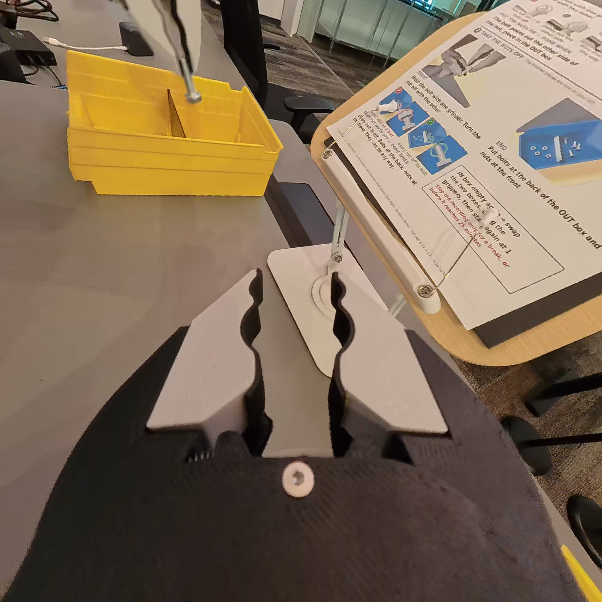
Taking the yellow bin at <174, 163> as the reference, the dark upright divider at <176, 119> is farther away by 2.4 in.
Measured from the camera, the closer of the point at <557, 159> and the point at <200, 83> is the point at <557, 159>.
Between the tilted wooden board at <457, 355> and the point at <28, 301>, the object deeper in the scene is the point at <28, 301>.
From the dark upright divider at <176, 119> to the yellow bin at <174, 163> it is 5.0 in.
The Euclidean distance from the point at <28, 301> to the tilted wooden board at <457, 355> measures 17.0 in.
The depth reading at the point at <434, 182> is 10.0 in.
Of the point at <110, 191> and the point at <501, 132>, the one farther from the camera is the point at <110, 191>.
